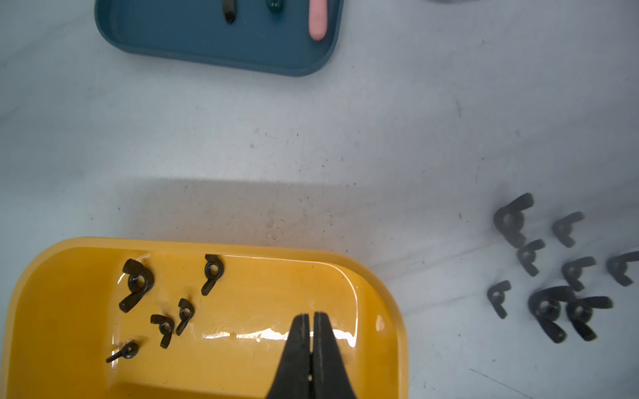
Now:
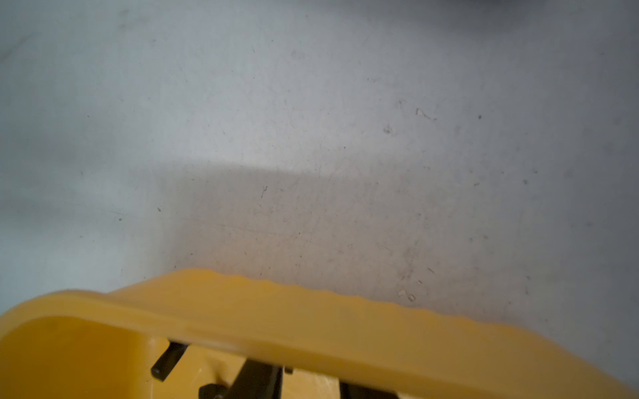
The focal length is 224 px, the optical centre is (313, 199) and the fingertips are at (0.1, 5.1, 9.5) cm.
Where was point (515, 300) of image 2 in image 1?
[326, 229]
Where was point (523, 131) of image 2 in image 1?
[319, 140]
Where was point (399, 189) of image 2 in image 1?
[261, 177]
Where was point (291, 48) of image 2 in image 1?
[195, 105]
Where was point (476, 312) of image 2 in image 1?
[308, 240]
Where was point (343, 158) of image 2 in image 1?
[229, 163]
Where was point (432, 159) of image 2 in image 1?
[276, 159]
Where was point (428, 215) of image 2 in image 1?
[278, 190]
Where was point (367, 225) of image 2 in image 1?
[246, 200]
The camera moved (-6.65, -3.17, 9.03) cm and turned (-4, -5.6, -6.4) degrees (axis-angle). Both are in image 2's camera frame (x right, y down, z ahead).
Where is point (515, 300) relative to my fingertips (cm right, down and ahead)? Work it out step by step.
In image 1: (326, 229)
Lens distortion: small
With the camera's turn undone = (326, 229) rotated by (4, 5.6, 6.4) degrees = (345, 216)
Disparity in x = 345 − 515 = -170 px
Pixels from centre = 345 − 313 = 32 px
Depth = (focal length × move right − pixels from centre × move ahead) / disparity = (224 × (-6.65) − 32 × 9.03) / (-170) = (-1489.6 − 288.96) / (-170) = -1778.56 / (-170) = 10.5 cm
Right of the camera ≈ 9.5 cm
Down from the camera ≈ 4.4 cm
From the fingertips = (right, down, depth) − fingertips = (9.5, 4.4, 10.5) − (0.1, 5.1, 9.5) = (9.4, -0.7, 1.0) cm
Between the fingers? no
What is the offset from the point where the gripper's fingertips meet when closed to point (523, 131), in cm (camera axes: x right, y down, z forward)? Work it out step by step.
In image 1: (319, 140)
Lens distortion: small
With the camera's turn undone = (319, 140) rotated by (4, 5.6, 6.4) degrees = (349, 125)
Disparity in x = 349 − 523 = -174 px
Pixels from centre = 349 − 313 = 36 px
Depth = (focal length × move right − pixels from centre × move ahead) / disparity = (224 × (-6.65) − 36 × 9.03) / (-174) = (-1489.6 − 325.08) / (-174) = -1814.68 / (-174) = 10.4 cm
Right of the camera ≈ 9.8 cm
Down from the camera ≈ -3.0 cm
From the fingertips = (right, down, depth) − fingertips = (9.8, -3.0, 10.4) − (0.1, 5.1, 9.5) = (9.7, -8.1, 0.9) cm
Between the fingers? no
